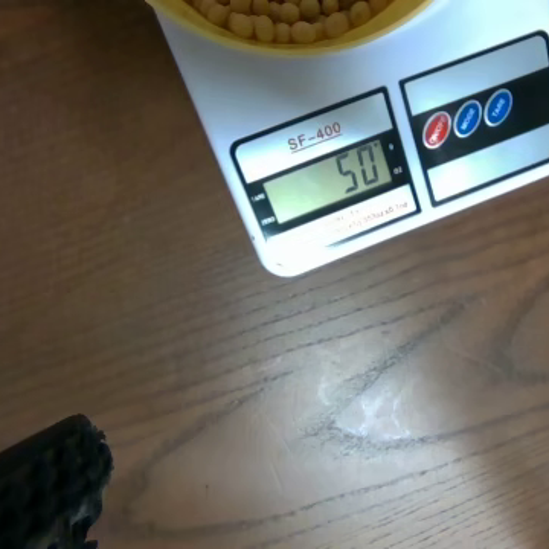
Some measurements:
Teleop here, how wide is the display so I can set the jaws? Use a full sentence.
Side to side, the width of the display is about 0.018 m.

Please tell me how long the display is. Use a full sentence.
Taking its longest dimension, the display measures about 0.052 m.

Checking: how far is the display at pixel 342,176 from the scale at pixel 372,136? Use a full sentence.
The estimated distance from the scale at pixel 372,136 to the display at pixel 342,176 is 0.020 m.

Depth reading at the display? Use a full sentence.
The display sits 0.207 m from the camera.

